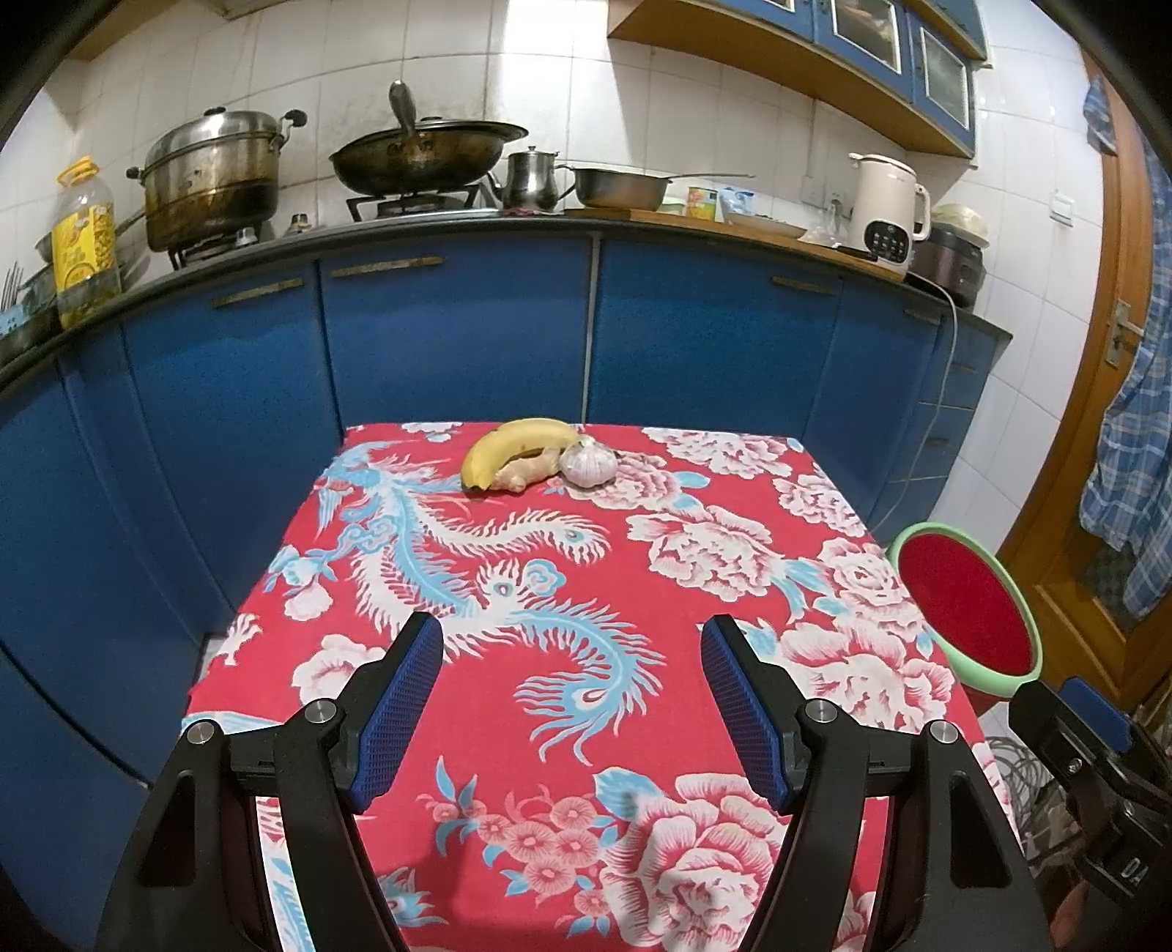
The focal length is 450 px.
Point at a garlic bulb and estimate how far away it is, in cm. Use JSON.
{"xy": [587, 464], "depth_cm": 41.8}
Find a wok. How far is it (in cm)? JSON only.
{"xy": [441, 153], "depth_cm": 52.9}
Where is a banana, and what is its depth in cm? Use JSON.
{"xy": [518, 438], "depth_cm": 45.5}
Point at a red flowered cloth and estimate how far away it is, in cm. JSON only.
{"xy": [571, 798], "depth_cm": 20.0}
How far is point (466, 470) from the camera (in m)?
0.405
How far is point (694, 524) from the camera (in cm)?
39.8
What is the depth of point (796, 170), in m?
0.929
